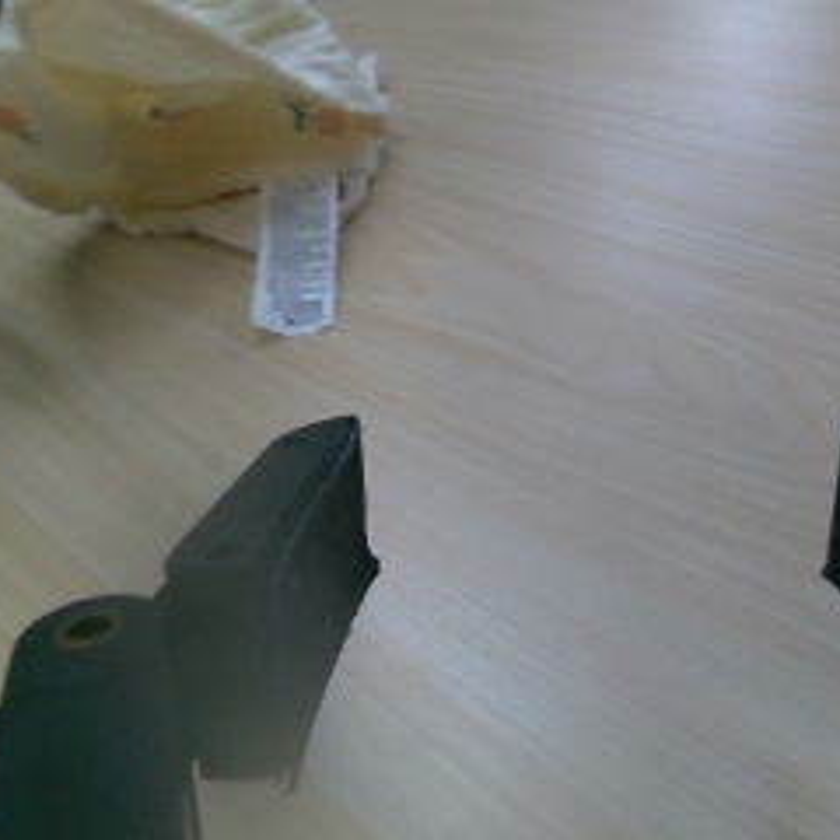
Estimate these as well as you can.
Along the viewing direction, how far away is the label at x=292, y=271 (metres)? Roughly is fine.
Approximately 0.27 m
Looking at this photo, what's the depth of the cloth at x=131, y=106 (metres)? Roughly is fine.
Approximately 0.26 m
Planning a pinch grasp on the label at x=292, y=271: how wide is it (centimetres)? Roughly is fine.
Approximately 3 cm
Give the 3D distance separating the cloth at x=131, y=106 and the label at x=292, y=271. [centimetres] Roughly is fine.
Approximately 8 cm
